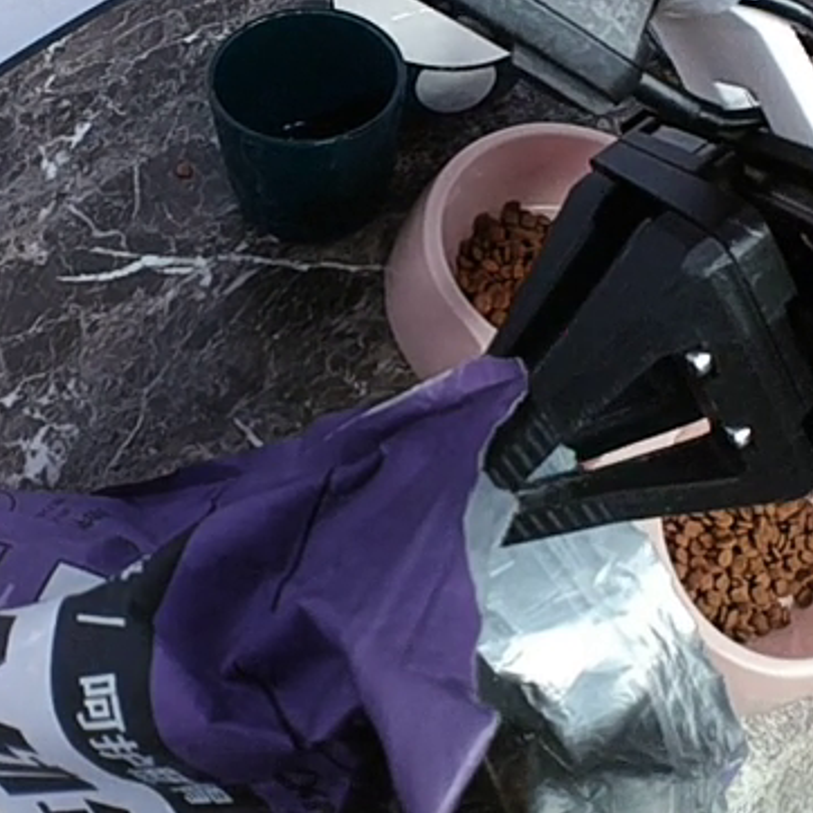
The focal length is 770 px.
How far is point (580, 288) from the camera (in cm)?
16.2
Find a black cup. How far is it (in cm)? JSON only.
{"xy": [306, 84], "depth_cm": 37.7}
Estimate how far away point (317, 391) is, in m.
0.35
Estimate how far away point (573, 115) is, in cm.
43.5
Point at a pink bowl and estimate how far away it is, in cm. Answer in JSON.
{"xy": [531, 162], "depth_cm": 37.1}
